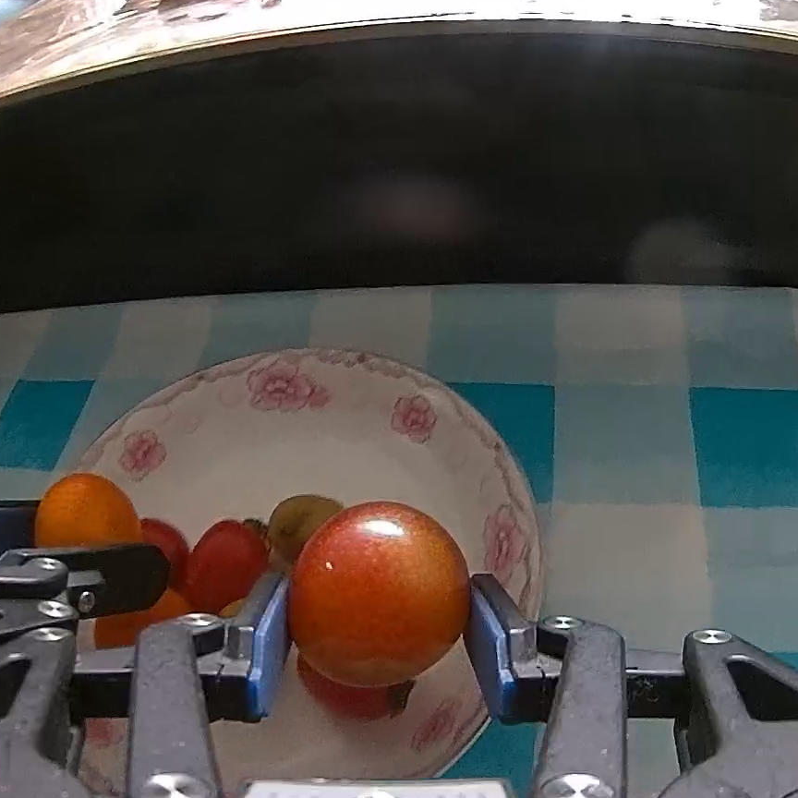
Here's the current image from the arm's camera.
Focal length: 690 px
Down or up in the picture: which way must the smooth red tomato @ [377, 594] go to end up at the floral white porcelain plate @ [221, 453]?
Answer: Up.
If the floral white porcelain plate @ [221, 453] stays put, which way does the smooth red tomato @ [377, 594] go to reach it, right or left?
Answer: Left.
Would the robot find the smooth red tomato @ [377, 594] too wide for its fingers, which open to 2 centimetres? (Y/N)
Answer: Y.
